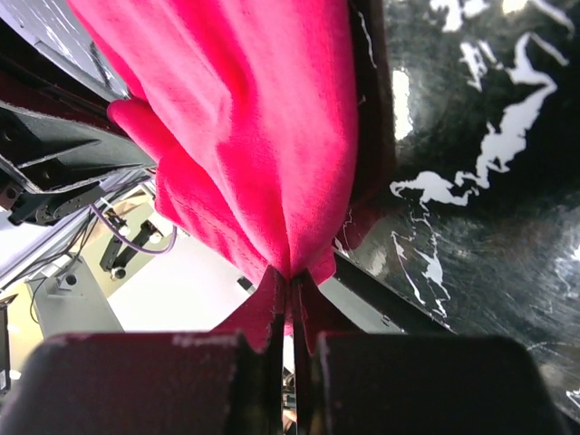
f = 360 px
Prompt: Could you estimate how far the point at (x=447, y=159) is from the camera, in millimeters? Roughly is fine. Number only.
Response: 71

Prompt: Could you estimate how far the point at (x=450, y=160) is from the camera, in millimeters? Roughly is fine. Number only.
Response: 71

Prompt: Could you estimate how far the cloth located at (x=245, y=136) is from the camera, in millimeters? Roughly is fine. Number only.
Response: 112

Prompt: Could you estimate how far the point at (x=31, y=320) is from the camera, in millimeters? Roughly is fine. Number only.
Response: 856

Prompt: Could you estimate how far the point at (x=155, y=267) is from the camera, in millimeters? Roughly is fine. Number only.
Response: 1996

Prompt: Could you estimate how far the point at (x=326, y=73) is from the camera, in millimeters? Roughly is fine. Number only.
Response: 72

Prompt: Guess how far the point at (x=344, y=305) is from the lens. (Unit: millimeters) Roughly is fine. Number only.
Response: 236

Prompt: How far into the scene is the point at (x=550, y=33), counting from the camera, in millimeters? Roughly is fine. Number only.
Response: 43

